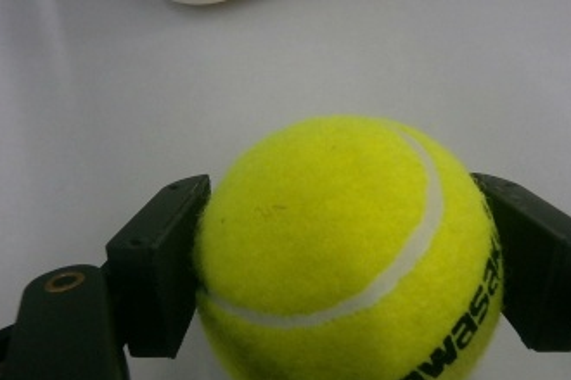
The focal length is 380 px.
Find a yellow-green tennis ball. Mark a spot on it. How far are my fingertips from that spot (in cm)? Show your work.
Where the fingertips would meet: pixel (340, 235), depth ≈ 11.2 cm
Yellow-green tennis ball: pixel (348, 256), depth ≈ 6.4 cm
Ahead = object depth − fingertip depth = 6.4 − 11.2 = -4.8 cm
Right of the fingertips ≈ -0.2 cm
Down from the fingertips ≈ 0.0 cm
Total distance = √(ahead² + right² + down²) = √((-4.8)² + (-0.2)² + 0.0²) = 4.8 cm
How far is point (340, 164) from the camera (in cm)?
7.3
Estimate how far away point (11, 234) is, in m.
0.123
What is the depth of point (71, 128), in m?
0.136
